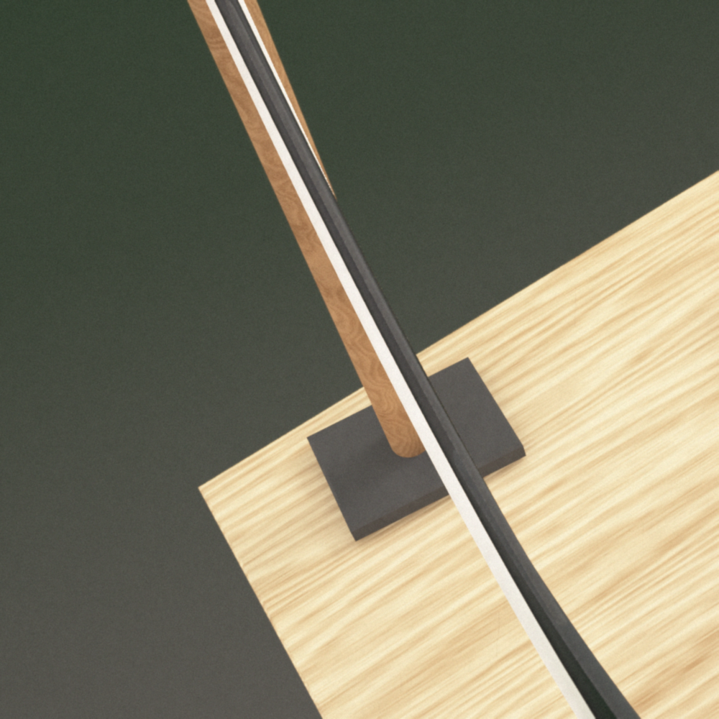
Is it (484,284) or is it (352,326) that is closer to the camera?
(352,326)

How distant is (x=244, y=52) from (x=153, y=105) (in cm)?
192.1

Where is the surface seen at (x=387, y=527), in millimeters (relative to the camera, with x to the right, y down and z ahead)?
(16, 96, 703)

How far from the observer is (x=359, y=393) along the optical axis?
76.6 cm

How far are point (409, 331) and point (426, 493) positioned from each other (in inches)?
44.37

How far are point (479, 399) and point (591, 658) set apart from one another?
39.4 centimetres

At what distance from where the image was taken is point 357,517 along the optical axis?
694mm

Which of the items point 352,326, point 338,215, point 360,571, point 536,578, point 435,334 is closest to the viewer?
point 536,578

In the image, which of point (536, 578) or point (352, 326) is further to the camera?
point (352, 326)

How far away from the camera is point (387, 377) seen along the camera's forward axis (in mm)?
649

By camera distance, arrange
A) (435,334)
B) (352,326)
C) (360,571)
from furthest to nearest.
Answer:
(435,334) → (360,571) → (352,326)

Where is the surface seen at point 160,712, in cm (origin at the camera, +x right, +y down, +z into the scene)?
(-25.2, 44.8, 155.0)

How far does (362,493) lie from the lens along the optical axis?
70.3cm

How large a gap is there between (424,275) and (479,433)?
3.865 ft

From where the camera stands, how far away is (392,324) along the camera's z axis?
1.408 feet

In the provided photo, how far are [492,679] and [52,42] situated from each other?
2183 mm

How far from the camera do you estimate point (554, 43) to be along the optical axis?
211.0 cm

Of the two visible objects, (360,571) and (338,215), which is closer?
(338,215)

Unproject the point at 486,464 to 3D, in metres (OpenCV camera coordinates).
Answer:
(0.072, 0.060, 0.695)

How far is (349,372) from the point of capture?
179.8 centimetres

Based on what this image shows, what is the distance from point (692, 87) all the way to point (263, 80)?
1645 millimetres

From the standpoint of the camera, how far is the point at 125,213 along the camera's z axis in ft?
7.032

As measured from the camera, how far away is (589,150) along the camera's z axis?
1936 mm
